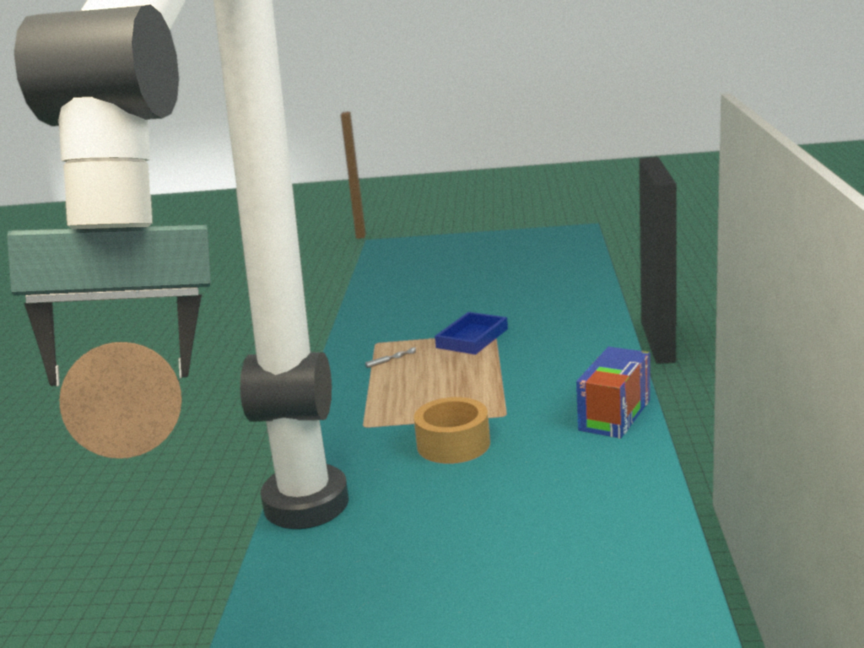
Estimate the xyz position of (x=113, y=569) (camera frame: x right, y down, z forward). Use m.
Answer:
(-0.806, 0.623, 2.503)

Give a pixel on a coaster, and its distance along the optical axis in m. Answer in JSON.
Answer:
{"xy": [120, 400], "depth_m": 0.763}

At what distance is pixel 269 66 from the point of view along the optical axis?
3.548ft

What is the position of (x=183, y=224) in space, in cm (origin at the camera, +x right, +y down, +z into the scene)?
(-137.7, -55.4, 548.0)

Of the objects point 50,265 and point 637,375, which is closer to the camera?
point 50,265

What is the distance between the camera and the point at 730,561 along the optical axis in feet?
7.566

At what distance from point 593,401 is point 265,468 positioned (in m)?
1.746

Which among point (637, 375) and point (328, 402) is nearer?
point (328, 402)

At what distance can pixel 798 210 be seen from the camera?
63.15 inches

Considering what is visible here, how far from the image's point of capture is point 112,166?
0.722 meters

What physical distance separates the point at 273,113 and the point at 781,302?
104.2cm

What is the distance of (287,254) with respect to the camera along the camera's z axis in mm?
1129

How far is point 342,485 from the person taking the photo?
123.4 centimetres

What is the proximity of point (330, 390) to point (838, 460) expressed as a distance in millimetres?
789

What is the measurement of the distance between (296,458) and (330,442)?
0.699 ft

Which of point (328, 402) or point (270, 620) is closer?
point (270, 620)

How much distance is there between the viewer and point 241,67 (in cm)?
107.0

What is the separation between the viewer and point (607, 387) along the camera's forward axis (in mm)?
1321
